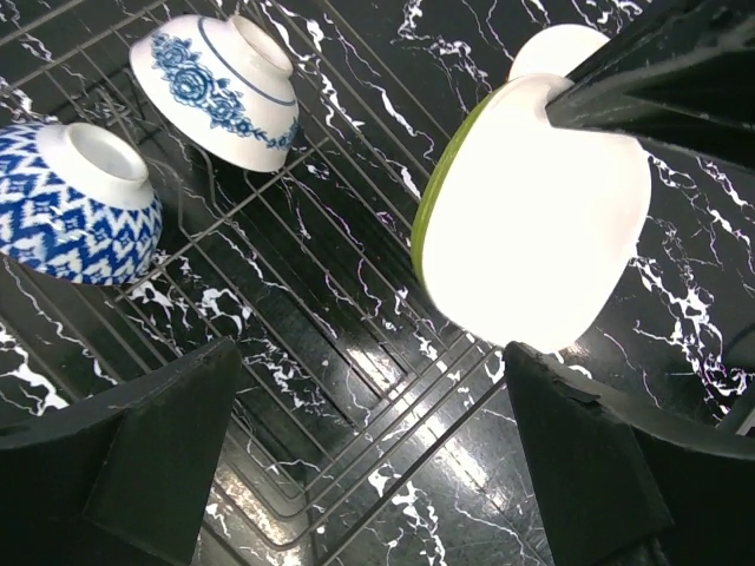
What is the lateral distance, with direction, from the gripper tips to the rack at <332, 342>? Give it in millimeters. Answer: Looks like 37 millimeters to the left.
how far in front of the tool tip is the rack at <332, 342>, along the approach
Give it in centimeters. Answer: Approximately 12.5 centimeters.
